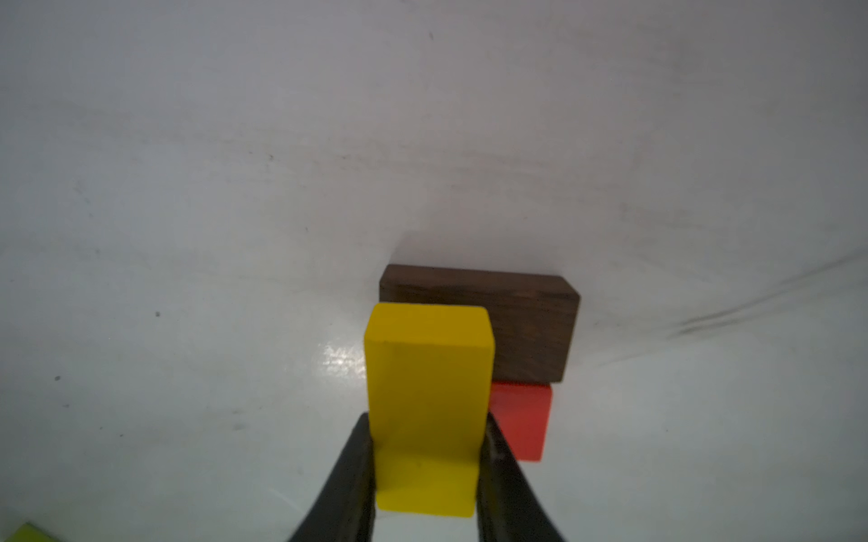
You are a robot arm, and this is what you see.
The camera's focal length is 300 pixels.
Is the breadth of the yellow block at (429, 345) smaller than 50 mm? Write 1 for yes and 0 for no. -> 1
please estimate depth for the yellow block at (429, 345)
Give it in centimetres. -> About 6.9 cm.
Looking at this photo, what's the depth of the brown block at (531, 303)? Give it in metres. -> About 0.090 m.
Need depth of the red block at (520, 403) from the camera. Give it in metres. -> About 0.101 m.
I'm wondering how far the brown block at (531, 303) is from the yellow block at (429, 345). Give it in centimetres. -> About 3.8 cm.
